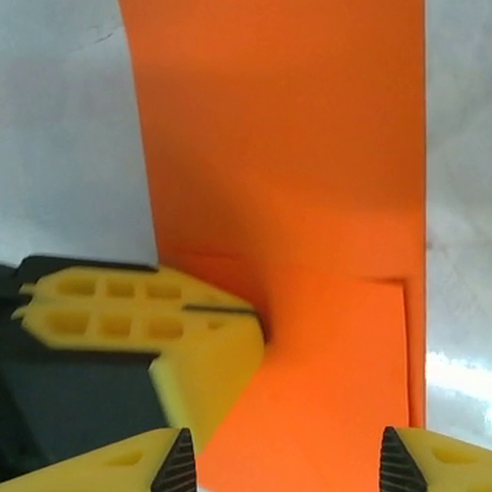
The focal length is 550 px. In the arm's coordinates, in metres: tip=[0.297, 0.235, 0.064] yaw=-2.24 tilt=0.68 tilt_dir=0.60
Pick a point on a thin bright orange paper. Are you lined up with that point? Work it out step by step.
Thin bright orange paper: at (277, 24)
Spot straight below the gripper: (422, 345)
Gap right in the picture ≈ -0.042 m
Gap up in the picture ≈ 0.076 m
Picture right, in the arm's axes = (cos(yaw), sin(yaw)) = (cos(-2.24), sin(-2.24)) = (-0.620, -0.784)
Picture up, in the arm's axes = (-sin(yaw), cos(yaw)) = (0.784, -0.620)
Move = gap right * picture right + gap up * picture up = -0.042 * (-0.620, -0.784) + 0.076 * (0.784, -0.620) = (0.086, -0.014) m
Target = tip + move = (0.297, 0.235) + (0.086, -0.014) = (0.383, 0.221) m
Length of the move = sqrt(0.086^2 + (-0.014)^2) = 0.087 m
Lined up (within 0.02 m)? 0.087 >= 0.02, so no
